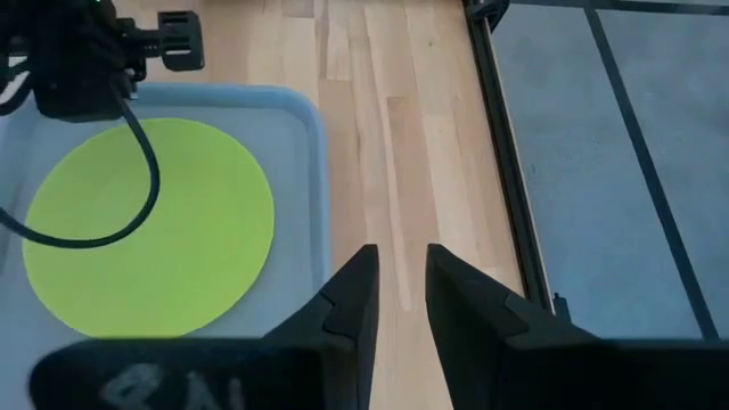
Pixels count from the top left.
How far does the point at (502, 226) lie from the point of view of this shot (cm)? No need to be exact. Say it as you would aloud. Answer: Forty-nine centimetres.
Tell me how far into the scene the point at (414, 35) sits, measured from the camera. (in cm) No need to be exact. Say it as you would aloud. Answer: Fifty-six centimetres.
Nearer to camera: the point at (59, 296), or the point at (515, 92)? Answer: The point at (59, 296).
